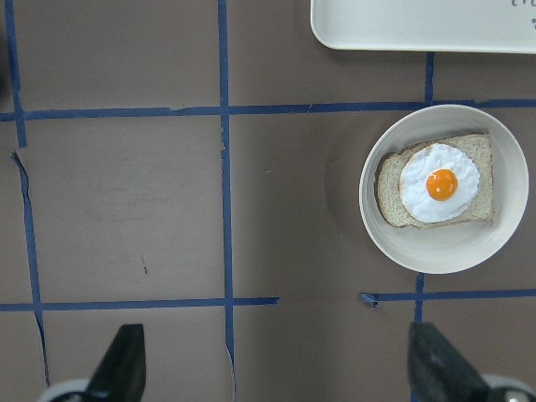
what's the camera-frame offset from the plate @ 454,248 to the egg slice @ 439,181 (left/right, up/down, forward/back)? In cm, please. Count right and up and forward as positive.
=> (-3.5, 8.2, -3.6)
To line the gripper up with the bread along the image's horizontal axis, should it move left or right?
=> right
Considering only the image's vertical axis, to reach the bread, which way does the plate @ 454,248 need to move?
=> up
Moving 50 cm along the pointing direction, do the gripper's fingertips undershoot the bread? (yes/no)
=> no
